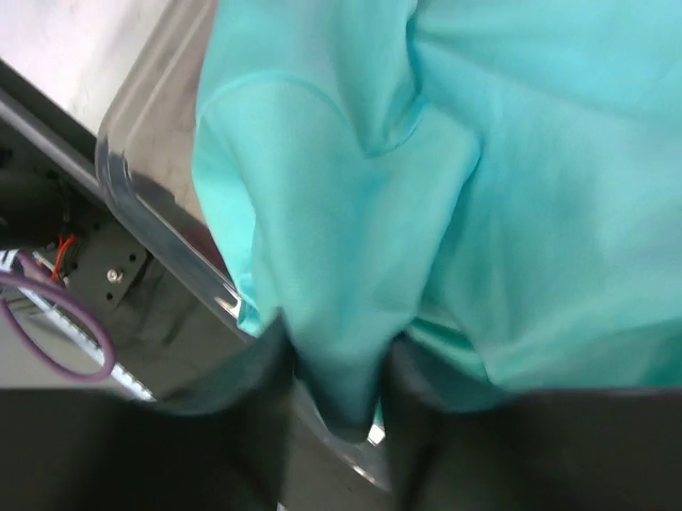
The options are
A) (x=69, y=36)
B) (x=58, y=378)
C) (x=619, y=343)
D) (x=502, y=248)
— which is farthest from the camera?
(x=58, y=378)

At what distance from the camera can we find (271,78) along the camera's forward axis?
0.131 m

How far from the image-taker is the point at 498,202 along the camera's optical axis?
13.9 centimetres

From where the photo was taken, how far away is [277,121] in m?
0.128

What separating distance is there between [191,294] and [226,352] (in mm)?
54

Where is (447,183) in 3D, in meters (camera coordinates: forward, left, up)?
(0.137, -0.036, 0.024)

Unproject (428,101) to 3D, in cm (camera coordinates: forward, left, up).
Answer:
(15.3, -3.3, 5.7)

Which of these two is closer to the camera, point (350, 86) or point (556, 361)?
point (556, 361)

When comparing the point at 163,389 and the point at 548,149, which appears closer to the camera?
the point at 548,149

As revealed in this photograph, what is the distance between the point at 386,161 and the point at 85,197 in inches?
11.36

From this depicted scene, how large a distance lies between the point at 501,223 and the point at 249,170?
83 mm

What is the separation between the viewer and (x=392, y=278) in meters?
0.122

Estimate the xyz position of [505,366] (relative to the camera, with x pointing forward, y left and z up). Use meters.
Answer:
(0.130, -0.052, -0.034)

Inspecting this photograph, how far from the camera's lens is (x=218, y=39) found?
14.9 cm

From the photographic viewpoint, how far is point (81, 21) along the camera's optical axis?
326 mm

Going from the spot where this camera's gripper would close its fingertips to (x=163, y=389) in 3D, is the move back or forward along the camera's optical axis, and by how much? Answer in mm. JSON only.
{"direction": "forward", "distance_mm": 193}

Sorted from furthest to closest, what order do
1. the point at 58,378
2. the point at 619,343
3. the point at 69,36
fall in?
the point at 58,378
the point at 69,36
the point at 619,343

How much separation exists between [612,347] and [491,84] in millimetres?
89

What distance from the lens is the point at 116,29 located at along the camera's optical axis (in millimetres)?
320

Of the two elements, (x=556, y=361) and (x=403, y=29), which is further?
(x=403, y=29)

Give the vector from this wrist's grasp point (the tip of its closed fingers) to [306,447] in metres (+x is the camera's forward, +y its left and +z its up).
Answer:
(0.172, 0.023, -0.127)

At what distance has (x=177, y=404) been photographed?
0.215 ft

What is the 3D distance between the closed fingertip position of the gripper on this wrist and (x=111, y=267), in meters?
0.259

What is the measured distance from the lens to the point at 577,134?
12.3 cm

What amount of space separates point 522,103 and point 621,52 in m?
0.030

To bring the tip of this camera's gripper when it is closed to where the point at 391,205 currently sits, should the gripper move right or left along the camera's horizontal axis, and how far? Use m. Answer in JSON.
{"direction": "right", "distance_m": 0.019}
